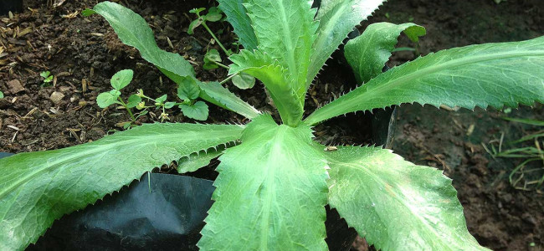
The small seedling seen at (214, 53): more than 20 cm from the lens or not?
Answer: Yes
How far back from the lens is the spot at (8, 80)?
Answer: About 49.7 cm
How far does the camera sit from the spot at (73, 159)?
Answer: About 42.8 cm
In this image, is the spot at (366, 193) over 20 cm away from the camera?
Answer: Yes
